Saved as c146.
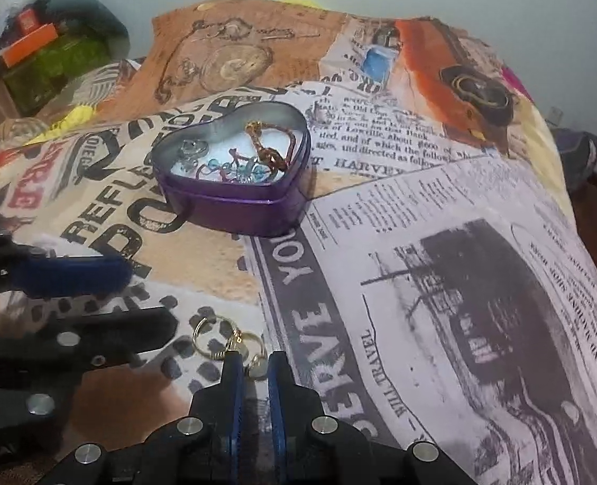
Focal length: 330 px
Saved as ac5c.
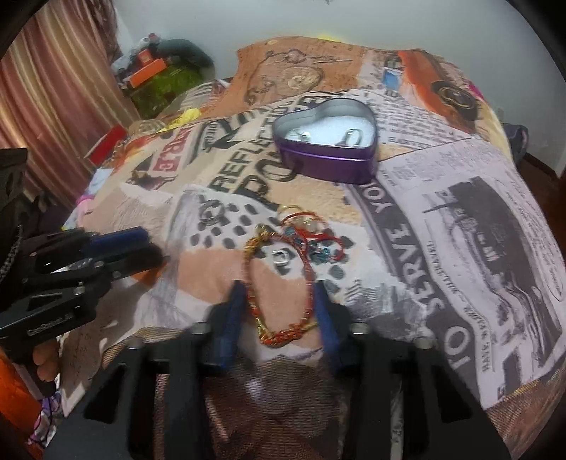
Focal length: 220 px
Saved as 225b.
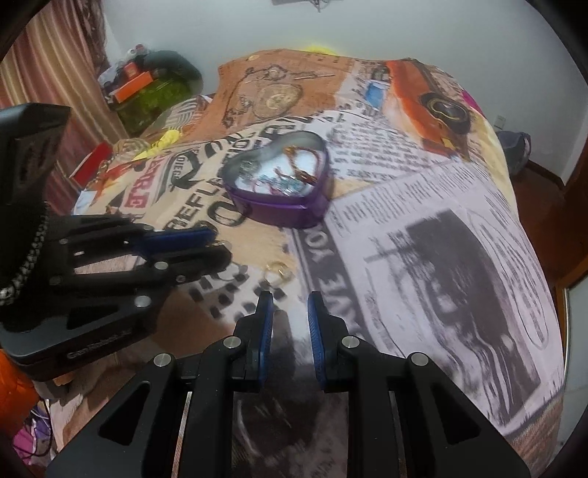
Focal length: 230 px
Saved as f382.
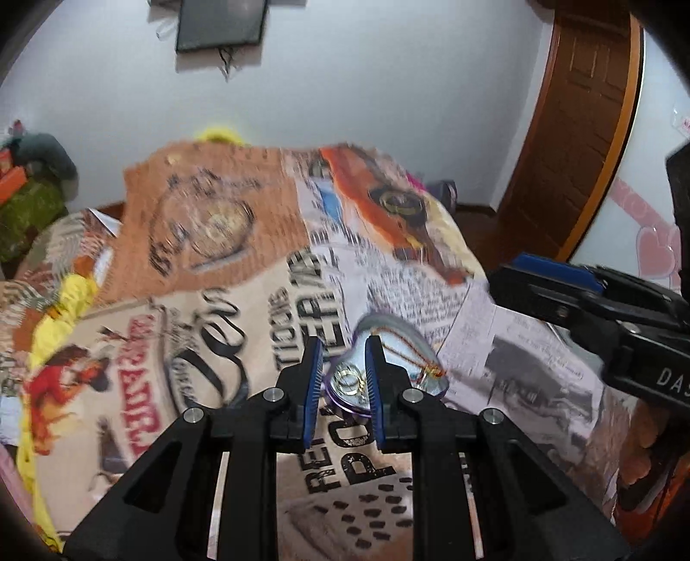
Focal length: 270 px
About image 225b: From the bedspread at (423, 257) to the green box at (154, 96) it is 67.3in.
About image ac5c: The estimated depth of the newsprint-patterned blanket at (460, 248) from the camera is 4.2in.
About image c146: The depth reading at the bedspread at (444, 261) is 6.1in.
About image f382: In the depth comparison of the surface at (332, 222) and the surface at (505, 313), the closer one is the surface at (505, 313).
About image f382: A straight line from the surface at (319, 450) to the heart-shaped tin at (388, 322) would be 5.1in long.
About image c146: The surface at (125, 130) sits 11.4in from the camera.
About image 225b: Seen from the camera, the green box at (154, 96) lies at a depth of 43.5in.
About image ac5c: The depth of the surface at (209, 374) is 2.4in.
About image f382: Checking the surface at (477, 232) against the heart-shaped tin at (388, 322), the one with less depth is the heart-shaped tin at (388, 322).
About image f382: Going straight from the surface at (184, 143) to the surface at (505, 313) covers 30.3in.
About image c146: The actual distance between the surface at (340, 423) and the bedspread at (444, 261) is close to 4.3in.
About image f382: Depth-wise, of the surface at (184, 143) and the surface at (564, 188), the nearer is the surface at (184, 143).
